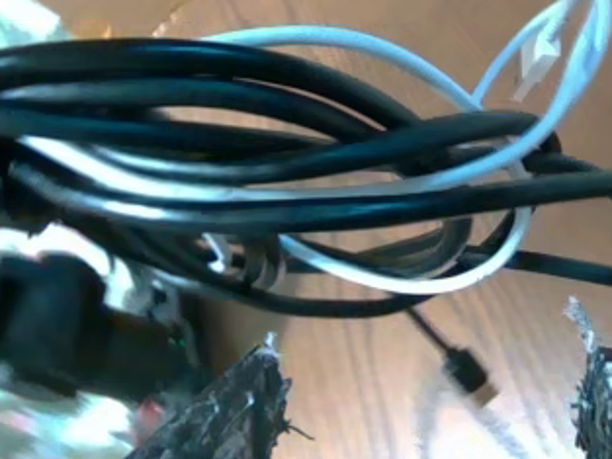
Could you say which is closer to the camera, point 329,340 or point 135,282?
point 329,340

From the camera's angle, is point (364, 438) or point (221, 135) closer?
point (221, 135)

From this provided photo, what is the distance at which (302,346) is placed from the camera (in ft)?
1.54

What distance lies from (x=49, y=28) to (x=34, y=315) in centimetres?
59.4

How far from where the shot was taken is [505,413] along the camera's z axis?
337 millimetres

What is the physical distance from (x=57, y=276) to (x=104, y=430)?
126 mm

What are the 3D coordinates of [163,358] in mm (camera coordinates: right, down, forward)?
(-104, 96, 510)

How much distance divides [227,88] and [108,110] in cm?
1.7

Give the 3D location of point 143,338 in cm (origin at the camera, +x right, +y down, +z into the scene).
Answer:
(-11.7, 8.0, 50.5)

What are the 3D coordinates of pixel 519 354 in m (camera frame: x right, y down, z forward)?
(0.119, 0.070, 0.344)

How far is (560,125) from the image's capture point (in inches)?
15.00

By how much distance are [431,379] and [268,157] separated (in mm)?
314

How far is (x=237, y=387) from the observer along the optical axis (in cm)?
9.3

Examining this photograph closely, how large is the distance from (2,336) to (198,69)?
0.40 metres

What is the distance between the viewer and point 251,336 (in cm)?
51.4

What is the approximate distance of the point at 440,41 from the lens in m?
0.49

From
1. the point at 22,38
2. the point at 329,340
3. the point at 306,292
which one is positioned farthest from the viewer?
the point at 22,38

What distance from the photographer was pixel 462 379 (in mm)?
364

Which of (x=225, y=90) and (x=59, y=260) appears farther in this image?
(x=59, y=260)

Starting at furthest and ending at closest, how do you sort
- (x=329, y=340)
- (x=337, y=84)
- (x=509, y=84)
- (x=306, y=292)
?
(x=306, y=292) > (x=329, y=340) > (x=509, y=84) > (x=337, y=84)

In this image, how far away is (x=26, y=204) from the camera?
0.417ft

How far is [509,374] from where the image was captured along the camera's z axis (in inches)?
13.56
